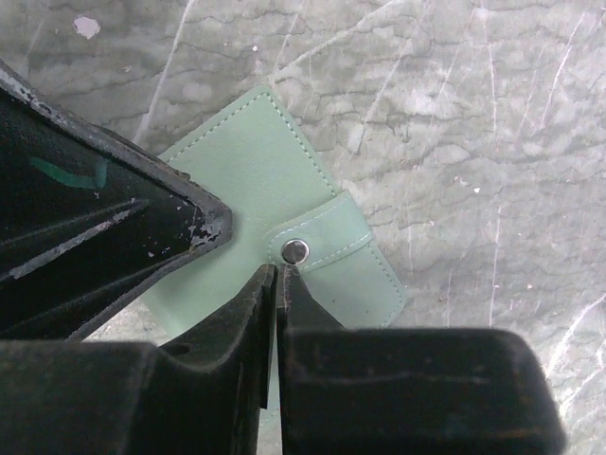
camera depth of pixel (382, 150) (millimetres) = 164
camera-nearest of pixel (244, 383) and pixel (559, 132) = pixel (244, 383)
line length pixel (382, 150) to pixel (559, 132) (millimetres) = 84
farther item, pixel (463, 88) vs pixel (594, 348) = pixel (594, 348)
depth reading for pixel (79, 259) (millimetres) = 97
pixel (594, 348) → pixel (463, 88) length (millimetres) = 152
pixel (495, 196) distance from viewpoint (millimetres) = 180
